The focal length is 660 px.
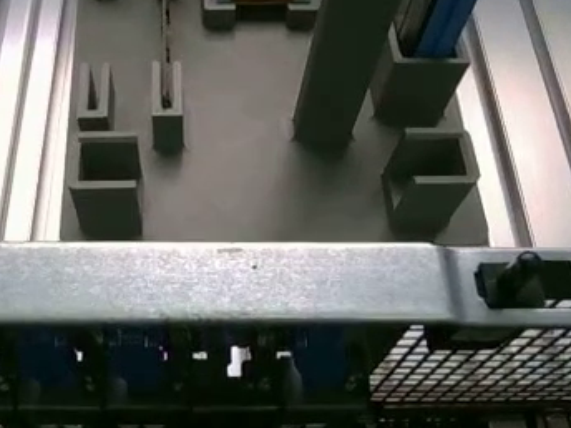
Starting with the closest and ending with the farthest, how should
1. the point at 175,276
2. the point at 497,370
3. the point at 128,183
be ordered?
the point at 175,276 < the point at 497,370 < the point at 128,183

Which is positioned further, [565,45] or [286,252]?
[565,45]

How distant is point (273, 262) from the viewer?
123mm

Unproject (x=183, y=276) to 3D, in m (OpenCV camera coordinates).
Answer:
(-0.019, 0.011, 0.119)

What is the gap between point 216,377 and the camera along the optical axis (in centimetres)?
15.2

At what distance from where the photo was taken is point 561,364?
201 mm

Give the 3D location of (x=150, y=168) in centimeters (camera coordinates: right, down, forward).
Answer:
(-6.9, -2.3, 33.1)

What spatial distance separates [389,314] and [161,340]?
5.4 cm

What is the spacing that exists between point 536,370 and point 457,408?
0.124 ft

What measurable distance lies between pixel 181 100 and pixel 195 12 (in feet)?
0.299

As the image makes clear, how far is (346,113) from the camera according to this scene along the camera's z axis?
33.4 centimetres

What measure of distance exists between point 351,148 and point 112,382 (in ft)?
0.757

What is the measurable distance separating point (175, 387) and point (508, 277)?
7.7cm

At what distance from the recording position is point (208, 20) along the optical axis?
0.381m

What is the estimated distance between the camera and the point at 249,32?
0.387 metres

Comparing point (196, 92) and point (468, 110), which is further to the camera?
point (468, 110)

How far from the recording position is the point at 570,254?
13.4 cm

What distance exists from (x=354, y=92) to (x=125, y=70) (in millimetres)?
130

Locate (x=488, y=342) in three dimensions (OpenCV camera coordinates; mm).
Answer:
(43, 27, 142)

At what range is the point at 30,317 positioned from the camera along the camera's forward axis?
0.367 feet

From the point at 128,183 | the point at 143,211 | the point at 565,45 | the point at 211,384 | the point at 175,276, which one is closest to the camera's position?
the point at 175,276

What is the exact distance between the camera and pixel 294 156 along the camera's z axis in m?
0.346
